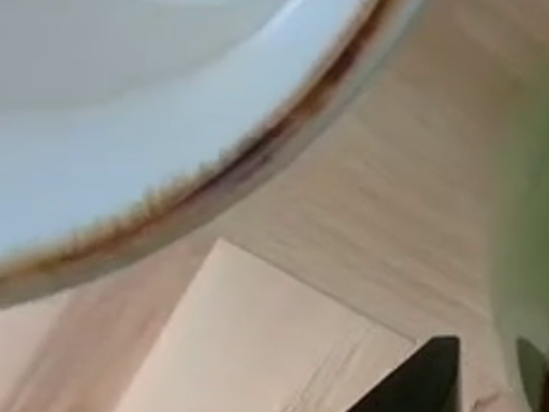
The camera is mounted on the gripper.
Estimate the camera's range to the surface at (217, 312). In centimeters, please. 23.7 cm from the camera.
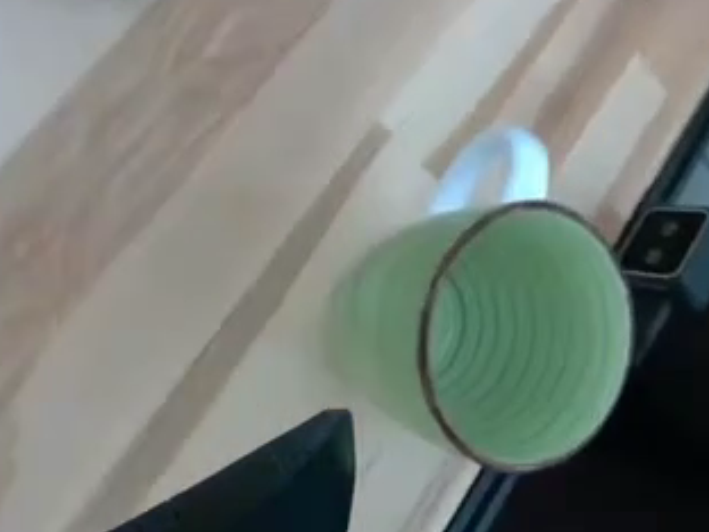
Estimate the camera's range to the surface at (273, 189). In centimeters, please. 30.9 cm from the camera.
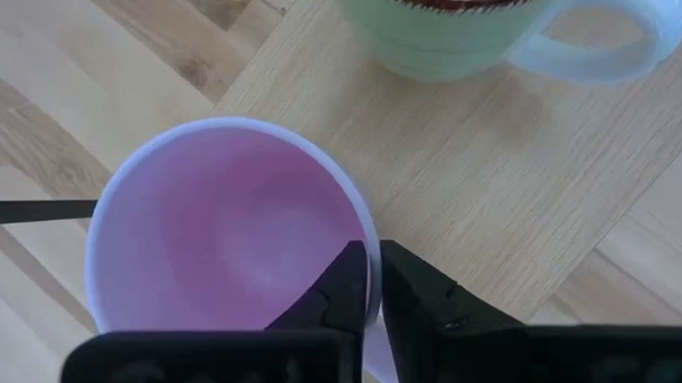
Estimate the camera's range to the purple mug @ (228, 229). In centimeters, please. 14.6 cm from the camera.
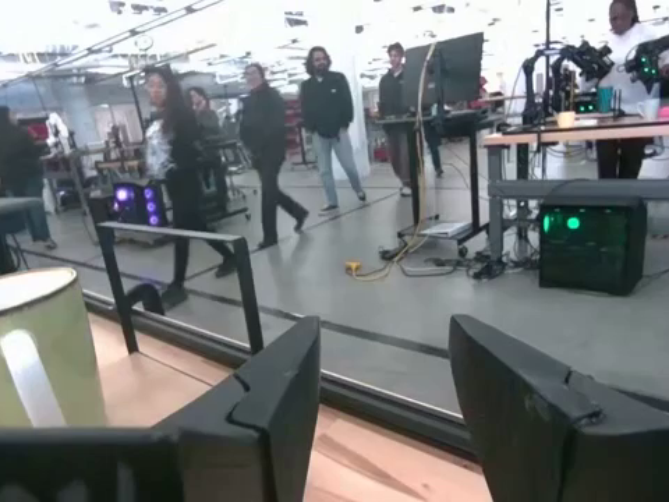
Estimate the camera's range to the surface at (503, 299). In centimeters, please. 251.8 cm from the camera.
